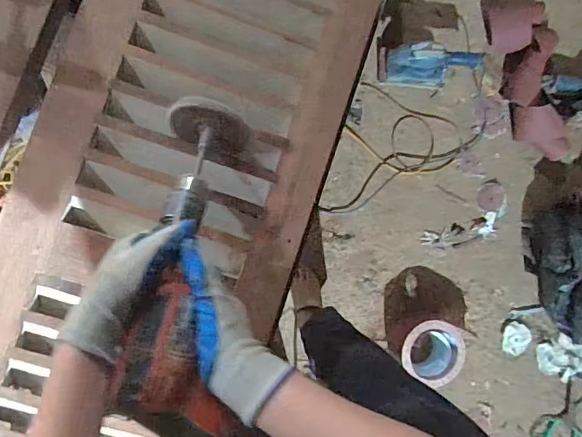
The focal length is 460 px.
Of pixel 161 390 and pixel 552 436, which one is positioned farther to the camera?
pixel 552 436

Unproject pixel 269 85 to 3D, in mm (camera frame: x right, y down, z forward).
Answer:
(-25, -160, 553)

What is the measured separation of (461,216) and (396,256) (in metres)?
0.225

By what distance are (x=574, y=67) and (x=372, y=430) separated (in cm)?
144.4

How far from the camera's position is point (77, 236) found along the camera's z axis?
512 mm

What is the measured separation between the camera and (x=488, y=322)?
4.379 feet

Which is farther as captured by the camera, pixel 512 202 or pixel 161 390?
pixel 512 202

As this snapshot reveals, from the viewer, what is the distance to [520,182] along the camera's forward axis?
1.362 m

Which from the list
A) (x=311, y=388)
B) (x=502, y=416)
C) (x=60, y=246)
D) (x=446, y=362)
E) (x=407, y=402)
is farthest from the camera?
(x=502, y=416)

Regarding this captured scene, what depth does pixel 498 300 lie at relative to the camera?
4.414 feet

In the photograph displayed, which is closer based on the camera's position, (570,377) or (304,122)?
(304,122)

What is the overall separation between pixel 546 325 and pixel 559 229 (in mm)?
306

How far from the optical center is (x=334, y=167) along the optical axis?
4.256ft

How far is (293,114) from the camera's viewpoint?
21.57 inches

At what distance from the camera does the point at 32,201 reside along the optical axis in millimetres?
508

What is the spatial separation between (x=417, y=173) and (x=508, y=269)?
0.389 meters

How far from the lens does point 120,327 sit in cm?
37.4

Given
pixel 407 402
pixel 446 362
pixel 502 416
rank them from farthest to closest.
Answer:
pixel 502 416 → pixel 446 362 → pixel 407 402

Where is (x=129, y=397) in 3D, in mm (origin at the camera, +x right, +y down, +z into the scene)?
(-130, 144, 372)

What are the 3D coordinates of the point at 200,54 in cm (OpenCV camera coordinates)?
(-10.8, -19.5, 54.7)

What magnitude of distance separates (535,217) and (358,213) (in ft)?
1.801

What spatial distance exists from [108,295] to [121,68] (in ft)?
0.949

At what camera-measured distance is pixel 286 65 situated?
0.554 m
